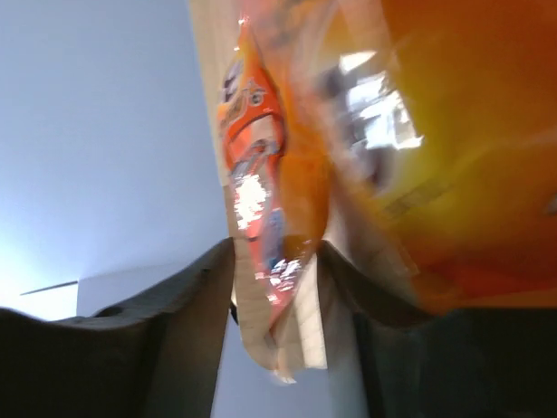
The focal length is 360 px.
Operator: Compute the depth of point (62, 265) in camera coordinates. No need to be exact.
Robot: 92 cm.
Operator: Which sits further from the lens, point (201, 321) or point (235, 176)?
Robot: Point (235, 176).
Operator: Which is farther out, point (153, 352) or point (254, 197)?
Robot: Point (254, 197).
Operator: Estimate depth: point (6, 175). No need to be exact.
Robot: 64 cm.
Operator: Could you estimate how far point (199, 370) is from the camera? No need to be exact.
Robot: 9 cm.
